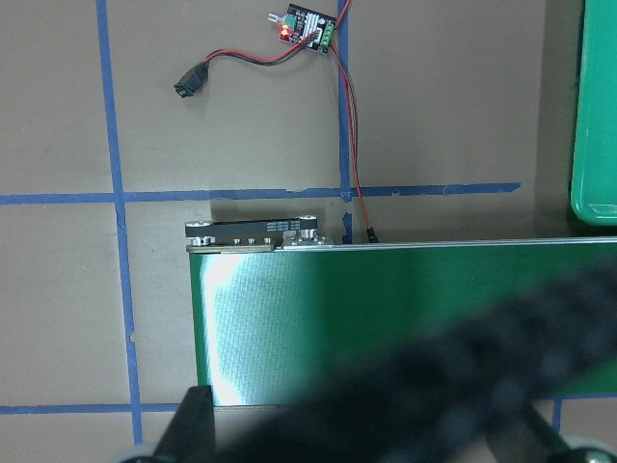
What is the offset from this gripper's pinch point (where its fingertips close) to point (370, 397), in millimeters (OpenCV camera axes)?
(11, 6, 12)

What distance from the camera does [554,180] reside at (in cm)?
47.3

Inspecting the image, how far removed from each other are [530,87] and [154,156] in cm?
39.6

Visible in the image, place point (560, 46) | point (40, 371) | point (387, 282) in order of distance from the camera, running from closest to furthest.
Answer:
point (387, 282), point (560, 46), point (40, 371)

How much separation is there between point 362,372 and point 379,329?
0.229m

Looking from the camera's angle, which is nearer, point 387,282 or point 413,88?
point 387,282

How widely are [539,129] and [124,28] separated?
0.437 meters

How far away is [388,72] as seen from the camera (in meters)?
0.458

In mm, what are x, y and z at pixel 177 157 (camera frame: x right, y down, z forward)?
(-140, -79, 470)

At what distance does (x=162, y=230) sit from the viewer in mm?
481

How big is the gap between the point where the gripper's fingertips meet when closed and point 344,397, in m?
0.012

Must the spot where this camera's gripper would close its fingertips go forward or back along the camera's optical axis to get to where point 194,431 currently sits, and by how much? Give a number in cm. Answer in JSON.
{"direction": "back", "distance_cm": 3.6}

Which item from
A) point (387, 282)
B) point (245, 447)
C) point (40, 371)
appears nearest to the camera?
point (245, 447)

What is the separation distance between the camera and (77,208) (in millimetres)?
476

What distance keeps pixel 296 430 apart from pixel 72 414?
0.473m

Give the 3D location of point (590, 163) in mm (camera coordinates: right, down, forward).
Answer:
(292, -73, 466)

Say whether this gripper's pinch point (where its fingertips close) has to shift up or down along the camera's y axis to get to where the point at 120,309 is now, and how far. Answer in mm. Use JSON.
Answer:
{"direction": "down", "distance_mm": 26}

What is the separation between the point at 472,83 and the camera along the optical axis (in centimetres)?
45.9

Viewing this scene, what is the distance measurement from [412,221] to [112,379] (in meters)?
0.379

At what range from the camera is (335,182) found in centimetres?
47.4

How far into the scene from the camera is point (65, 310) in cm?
49.3

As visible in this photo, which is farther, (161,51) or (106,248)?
(106,248)

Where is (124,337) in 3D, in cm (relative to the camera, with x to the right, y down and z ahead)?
(-20.8, 11.6, 49.9)

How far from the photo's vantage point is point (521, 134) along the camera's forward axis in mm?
466

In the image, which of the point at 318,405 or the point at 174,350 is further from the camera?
the point at 174,350

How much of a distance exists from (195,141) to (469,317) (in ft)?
1.062

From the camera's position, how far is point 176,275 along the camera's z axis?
1.602ft
